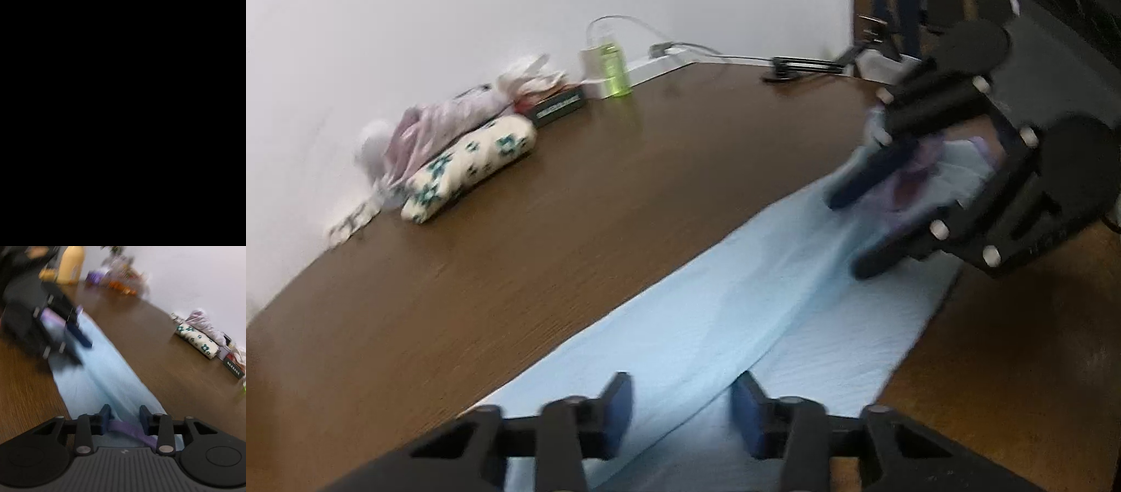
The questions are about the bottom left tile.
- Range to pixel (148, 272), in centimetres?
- 76 centimetres.
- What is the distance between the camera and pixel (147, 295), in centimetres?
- 82 centimetres.
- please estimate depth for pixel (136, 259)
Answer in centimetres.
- 79 centimetres.
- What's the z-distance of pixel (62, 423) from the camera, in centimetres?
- 8 centimetres.
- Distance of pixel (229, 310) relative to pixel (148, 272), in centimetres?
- 55 centimetres.
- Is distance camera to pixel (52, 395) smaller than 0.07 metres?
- No.
